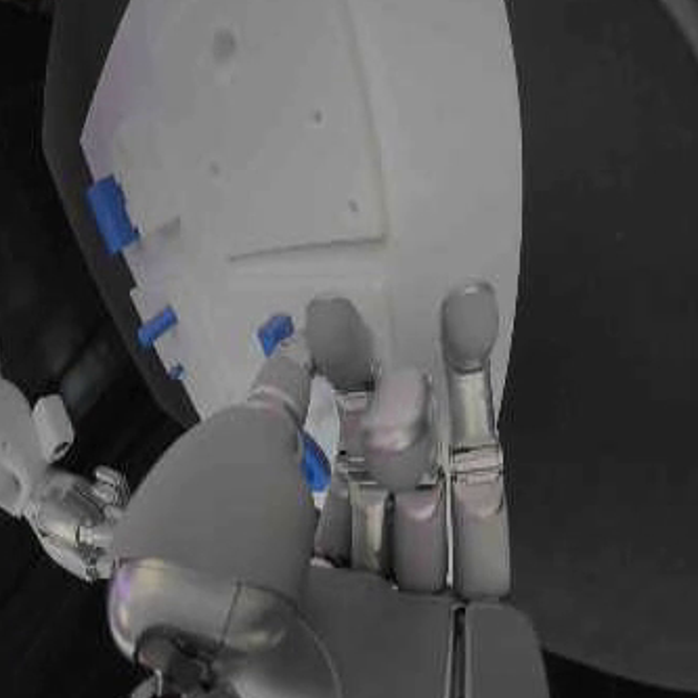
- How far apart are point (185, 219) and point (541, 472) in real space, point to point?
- approximately 25.3 centimetres
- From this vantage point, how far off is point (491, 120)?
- approximately 8.1 centimetres
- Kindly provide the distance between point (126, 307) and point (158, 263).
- approximately 25.0 centimetres
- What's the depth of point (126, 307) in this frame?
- approximately 38.9 centimetres
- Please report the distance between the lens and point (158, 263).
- approximately 22.9 centimetres
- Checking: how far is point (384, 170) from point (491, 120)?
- approximately 4.2 centimetres
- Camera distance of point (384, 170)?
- approximately 10.6 centimetres
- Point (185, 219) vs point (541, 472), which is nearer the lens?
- point (541, 472)
